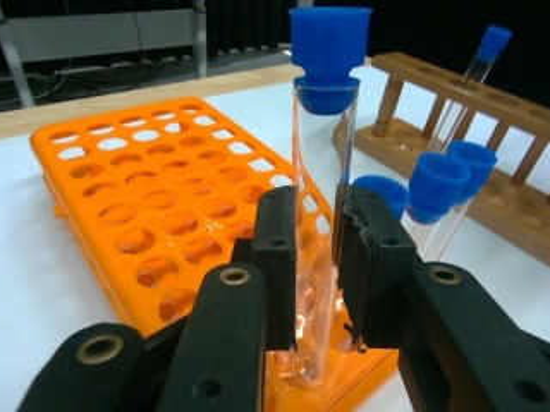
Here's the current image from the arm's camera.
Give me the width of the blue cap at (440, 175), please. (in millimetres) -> 15 millimetres.
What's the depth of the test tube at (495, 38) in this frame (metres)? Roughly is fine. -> 0.25 metres.
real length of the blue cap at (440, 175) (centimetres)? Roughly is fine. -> 2 centimetres.
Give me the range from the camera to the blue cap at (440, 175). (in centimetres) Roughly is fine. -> 11 centimetres.
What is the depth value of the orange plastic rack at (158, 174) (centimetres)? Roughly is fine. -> 22 centimetres.
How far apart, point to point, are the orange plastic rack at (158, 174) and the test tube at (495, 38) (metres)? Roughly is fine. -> 0.24 metres.
